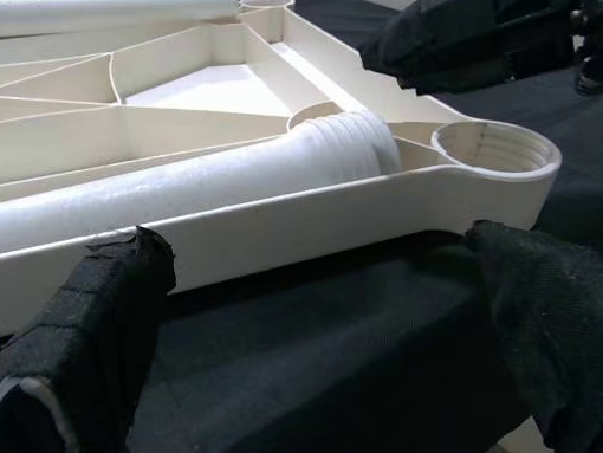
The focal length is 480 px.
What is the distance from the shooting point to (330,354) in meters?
0.163

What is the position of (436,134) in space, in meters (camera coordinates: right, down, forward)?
(0.058, -0.040, 0.210)

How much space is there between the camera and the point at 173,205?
173mm

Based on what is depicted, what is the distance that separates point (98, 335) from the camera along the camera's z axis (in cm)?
6.9

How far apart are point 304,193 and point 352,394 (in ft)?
0.223

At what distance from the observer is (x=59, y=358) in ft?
0.202

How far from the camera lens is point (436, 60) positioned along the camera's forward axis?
0.579ft

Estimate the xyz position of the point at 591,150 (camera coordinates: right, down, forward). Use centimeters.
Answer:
(16.8, -4.4, 28.3)

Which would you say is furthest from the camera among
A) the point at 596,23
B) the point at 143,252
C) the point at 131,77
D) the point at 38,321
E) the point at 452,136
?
the point at 131,77

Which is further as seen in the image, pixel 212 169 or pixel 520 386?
pixel 212 169

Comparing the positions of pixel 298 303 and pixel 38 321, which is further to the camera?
pixel 298 303

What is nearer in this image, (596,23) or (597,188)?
(596,23)

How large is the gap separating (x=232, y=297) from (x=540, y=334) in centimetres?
12.1

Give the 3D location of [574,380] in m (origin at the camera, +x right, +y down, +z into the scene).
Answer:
(0.039, 0.022, 0.072)

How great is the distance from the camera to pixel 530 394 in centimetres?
7.9

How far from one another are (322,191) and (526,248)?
3.55 inches

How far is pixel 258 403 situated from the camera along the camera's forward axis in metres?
0.148

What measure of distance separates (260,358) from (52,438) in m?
0.100

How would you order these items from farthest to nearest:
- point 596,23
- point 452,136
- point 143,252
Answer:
point 452,136 → point 596,23 → point 143,252

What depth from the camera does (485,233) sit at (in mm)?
99

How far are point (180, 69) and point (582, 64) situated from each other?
0.291 meters

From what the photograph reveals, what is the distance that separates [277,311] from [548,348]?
11.0cm

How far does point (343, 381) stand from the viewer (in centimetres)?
15.7
